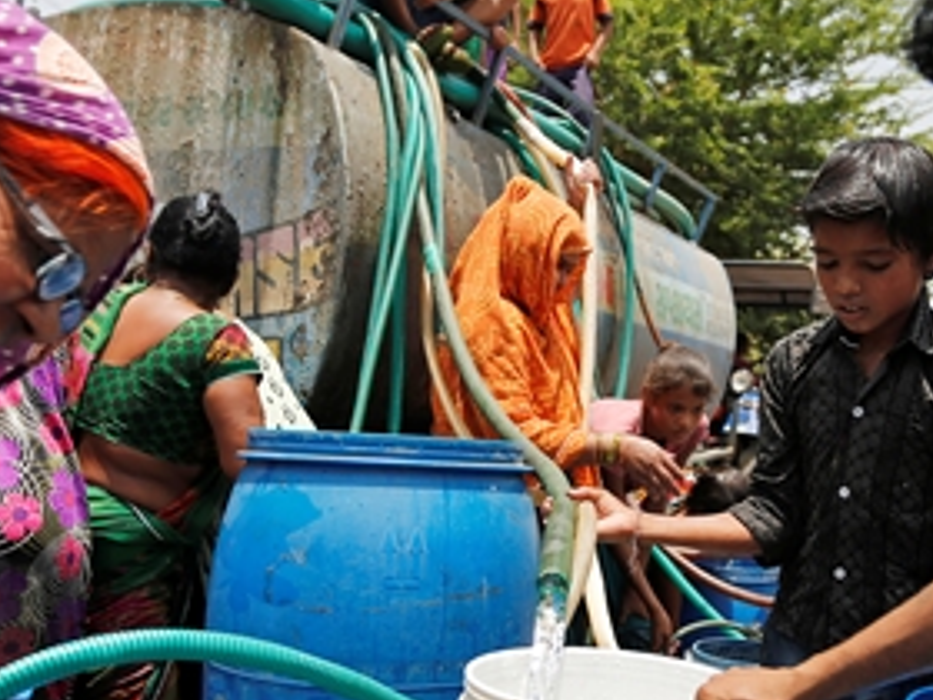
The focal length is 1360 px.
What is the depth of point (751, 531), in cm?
223.5
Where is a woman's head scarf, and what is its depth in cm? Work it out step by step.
Location: (521, 321)
Endpoints: (514, 178), (534, 445)
Size in the image = √((534 − 514)² + (445 − 178)²) = 268 px
Physical size ≈ 60.5 cm
Distance from the camera = focal length × physical size ÷ size in the image = 1360 × 60.5 ÷ 268 = 307.0 cm
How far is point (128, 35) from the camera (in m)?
3.151
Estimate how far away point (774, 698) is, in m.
1.334
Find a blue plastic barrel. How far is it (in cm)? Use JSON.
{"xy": [378, 618], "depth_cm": 185.0}
